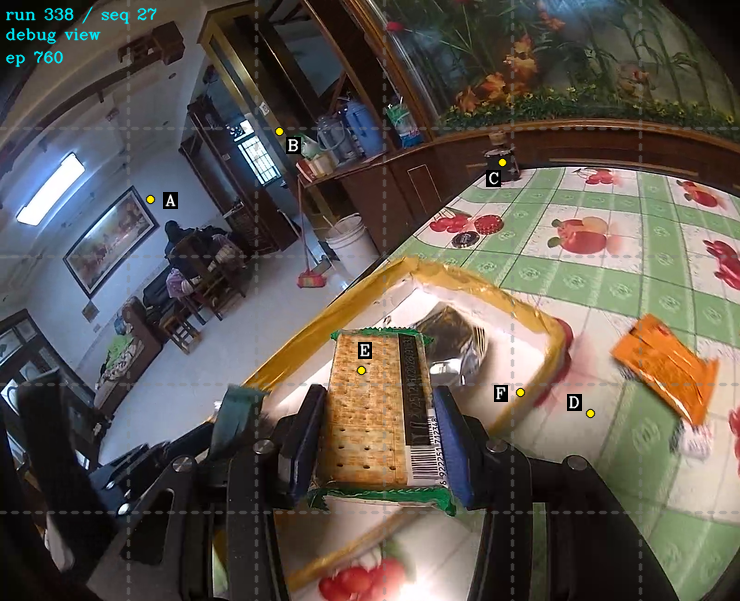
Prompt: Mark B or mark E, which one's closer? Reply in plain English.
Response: Mark E is closer to the camera.

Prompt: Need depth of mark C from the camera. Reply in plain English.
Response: Somewhere near 41.4 cm.

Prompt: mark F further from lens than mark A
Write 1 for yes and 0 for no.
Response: 0

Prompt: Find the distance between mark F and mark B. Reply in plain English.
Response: 216.1 cm or so.

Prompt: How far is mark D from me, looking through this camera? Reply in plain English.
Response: Maybe 13.7 cm.

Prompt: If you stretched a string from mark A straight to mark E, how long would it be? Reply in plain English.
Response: My estimate is 517.7 cm.

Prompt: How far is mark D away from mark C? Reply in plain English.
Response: Roughly 44.3 cm.

